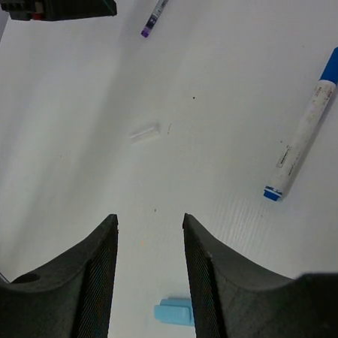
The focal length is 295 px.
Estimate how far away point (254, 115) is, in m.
0.295
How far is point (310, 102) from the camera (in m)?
0.259
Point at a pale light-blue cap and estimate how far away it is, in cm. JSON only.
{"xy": [173, 312], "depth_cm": 29.1}
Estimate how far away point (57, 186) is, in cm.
44.8
